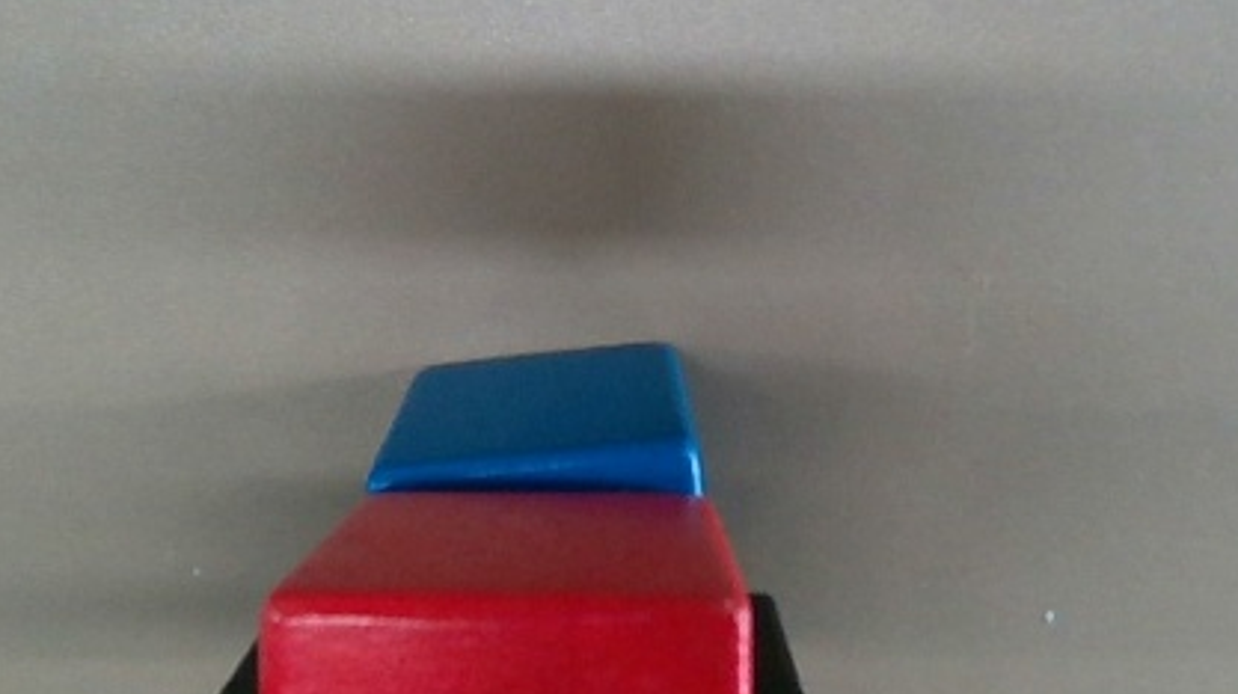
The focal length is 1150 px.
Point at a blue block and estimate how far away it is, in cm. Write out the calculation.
Location: (595, 422)
Edges: (396, 417), (693, 419)
Size in the image = √((693 - 396)² + (419 - 417)²) = 297 px
Real size ≈ 4.8 cm
Distance from the camera = focal length · real size / size in the image = 1150 · 4.8 / 297 = 18.6 cm
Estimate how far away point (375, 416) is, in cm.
21.4
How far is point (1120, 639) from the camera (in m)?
0.227
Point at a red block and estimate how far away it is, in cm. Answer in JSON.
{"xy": [509, 674], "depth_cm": 11.9}
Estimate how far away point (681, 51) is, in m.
0.202
